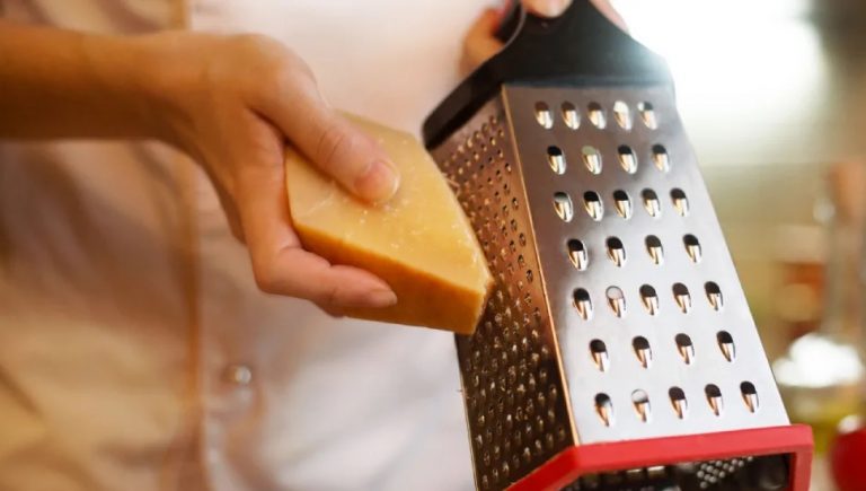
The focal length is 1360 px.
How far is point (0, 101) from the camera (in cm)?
64.5
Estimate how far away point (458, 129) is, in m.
0.613
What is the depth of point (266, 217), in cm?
54.8
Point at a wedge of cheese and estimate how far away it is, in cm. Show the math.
Location: (396, 236)
Opposite edges: (290, 150), (482, 310)
Apparent size = sqrt((482 - 290)^2 + (310 - 150)^2) = 250 px
Physical size ≈ 10.0 cm
Distance = focal length * physical size / apparent size = 1360 * 10.0 / 250 = 54.4 cm
